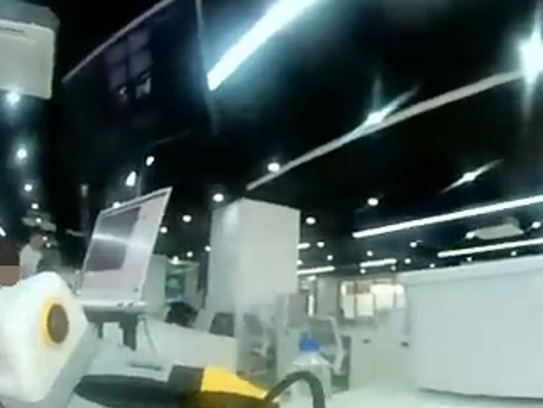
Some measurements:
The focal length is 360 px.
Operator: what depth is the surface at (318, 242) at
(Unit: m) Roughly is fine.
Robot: 5.5
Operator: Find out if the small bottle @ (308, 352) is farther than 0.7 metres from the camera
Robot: No
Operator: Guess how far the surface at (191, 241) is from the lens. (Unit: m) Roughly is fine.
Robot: 5.7
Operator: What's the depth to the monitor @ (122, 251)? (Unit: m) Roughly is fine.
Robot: 0.8
